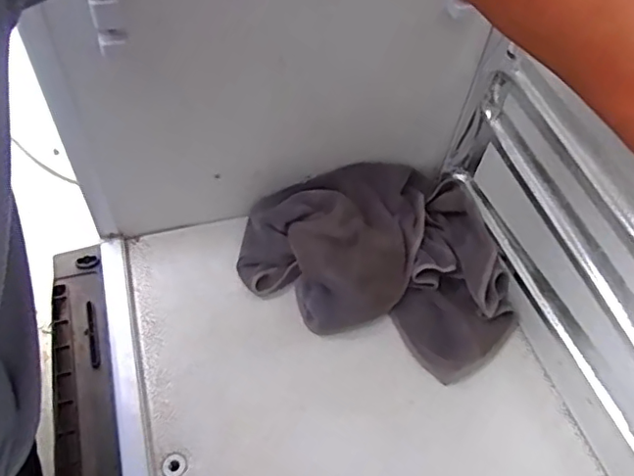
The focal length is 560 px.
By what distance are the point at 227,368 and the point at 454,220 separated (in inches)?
11.72

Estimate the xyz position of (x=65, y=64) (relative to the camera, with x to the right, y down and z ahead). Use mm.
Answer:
(-200, -138, 445)

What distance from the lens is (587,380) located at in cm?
50.4

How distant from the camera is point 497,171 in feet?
1.895

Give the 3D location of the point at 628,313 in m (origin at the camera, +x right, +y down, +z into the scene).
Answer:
(0.241, 0.059, 0.438)

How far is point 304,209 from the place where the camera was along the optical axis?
59.1 cm

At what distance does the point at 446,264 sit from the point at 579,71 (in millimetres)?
326

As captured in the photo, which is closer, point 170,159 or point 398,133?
point 170,159

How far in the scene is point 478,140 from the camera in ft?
1.962

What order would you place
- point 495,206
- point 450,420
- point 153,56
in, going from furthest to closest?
point 495,206 → point 450,420 → point 153,56

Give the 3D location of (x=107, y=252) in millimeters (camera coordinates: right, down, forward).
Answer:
(-227, 15, 609)

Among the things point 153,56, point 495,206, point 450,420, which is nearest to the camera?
point 153,56

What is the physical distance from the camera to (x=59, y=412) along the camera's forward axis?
56.1 centimetres

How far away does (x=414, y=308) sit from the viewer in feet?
1.941

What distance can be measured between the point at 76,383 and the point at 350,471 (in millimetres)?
291

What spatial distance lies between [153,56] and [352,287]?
0.283 meters

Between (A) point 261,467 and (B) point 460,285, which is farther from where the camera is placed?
(B) point 460,285

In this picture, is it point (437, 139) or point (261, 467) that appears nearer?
point (261, 467)

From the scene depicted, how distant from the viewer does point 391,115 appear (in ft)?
1.953

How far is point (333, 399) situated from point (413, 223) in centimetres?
20.8

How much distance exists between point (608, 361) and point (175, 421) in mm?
379

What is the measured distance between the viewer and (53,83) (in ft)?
1.493

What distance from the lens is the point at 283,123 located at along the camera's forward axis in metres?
0.569
